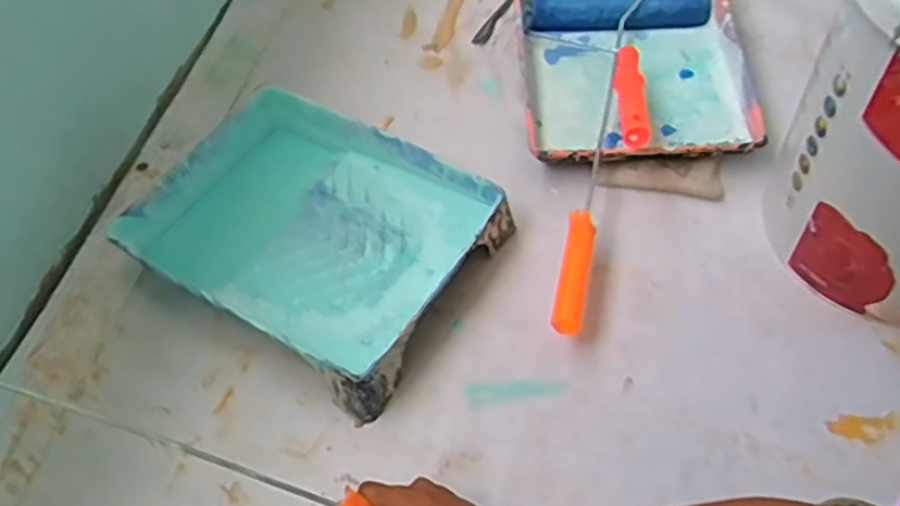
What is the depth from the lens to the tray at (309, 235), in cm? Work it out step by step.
Edges: (125, 211), (388, 403)
Real span parallel to the image plane ≈ 36.2 cm
Apparent span = √((388 - 125)² + (403 - 211)²) = 326 px
Focal length ≈ 760 px
Depth = focal length × real span / apparent span = 760 × 36.2 / 326 = 84.4 cm
